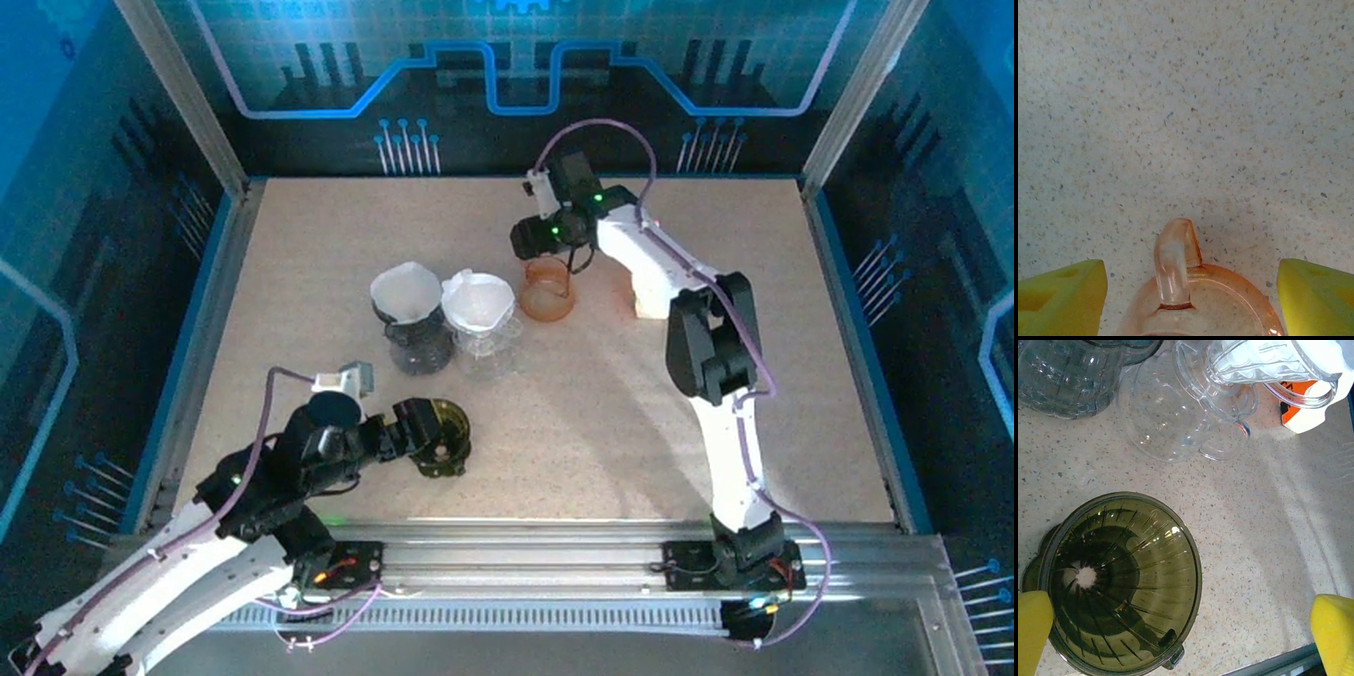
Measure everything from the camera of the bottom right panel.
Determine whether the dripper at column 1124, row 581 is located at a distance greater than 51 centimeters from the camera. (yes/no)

no

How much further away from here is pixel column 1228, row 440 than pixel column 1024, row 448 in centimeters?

16.9 centimeters

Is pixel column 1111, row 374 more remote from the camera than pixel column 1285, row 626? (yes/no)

no

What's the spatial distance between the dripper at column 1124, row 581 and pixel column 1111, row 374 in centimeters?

16.3 centimeters

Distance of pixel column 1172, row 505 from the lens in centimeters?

29.4 centimeters

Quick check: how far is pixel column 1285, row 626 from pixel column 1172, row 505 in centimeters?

24.4 centimeters

